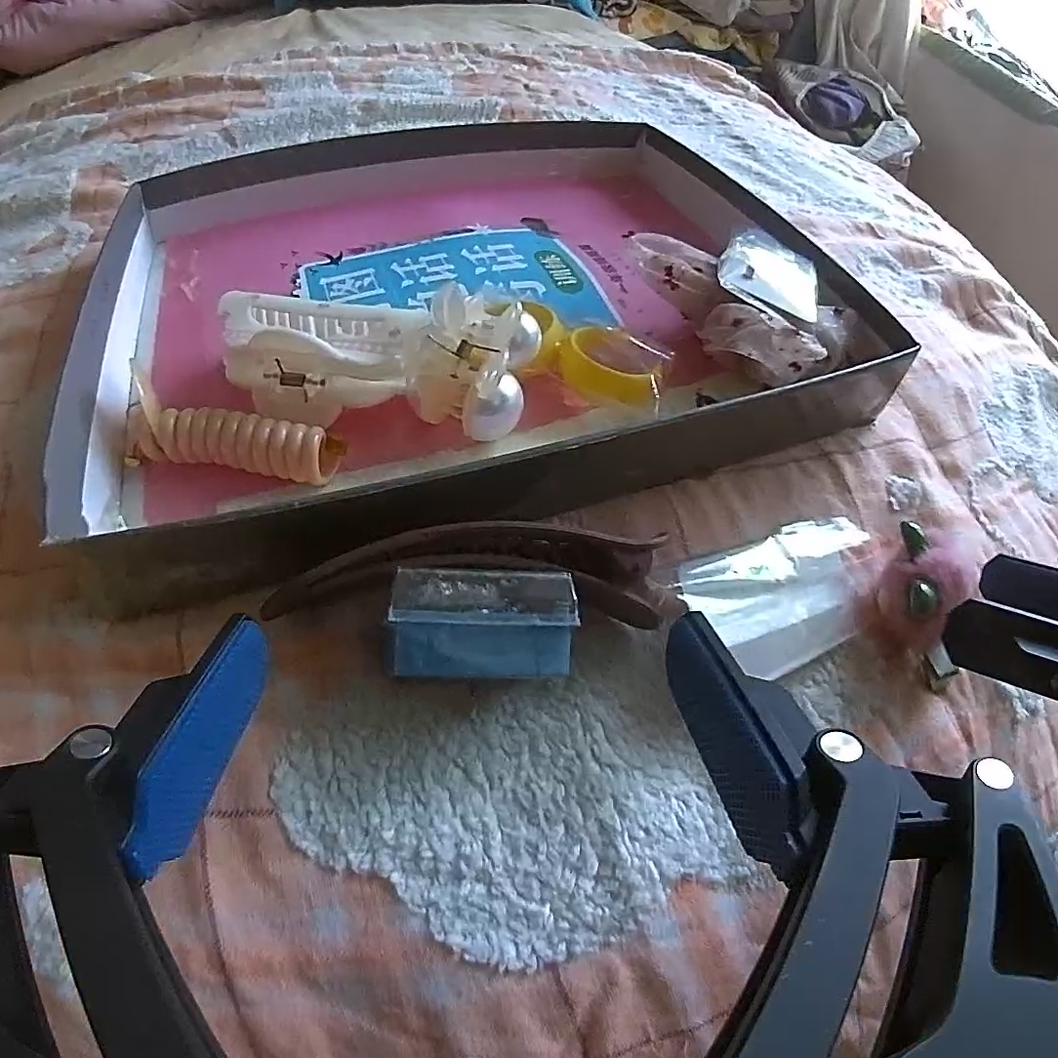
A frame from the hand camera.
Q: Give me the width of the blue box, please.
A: 2.5 cm.
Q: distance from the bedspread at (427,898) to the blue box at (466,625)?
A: 6.8 cm.
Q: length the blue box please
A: 4.3 cm.
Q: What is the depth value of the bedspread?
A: 11.4 cm.
